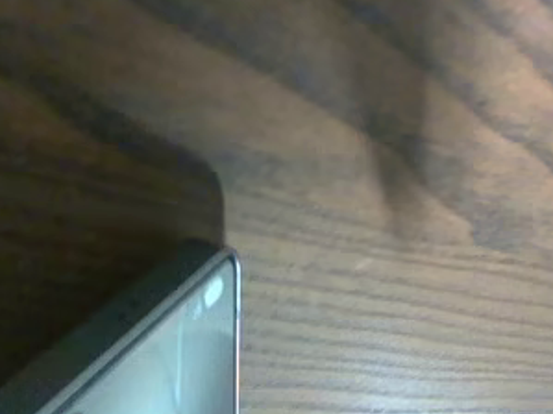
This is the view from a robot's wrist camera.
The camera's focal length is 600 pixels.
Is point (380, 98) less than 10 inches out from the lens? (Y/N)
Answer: Y
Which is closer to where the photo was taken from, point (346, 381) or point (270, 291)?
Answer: point (270, 291)
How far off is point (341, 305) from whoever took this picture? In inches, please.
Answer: 4.9
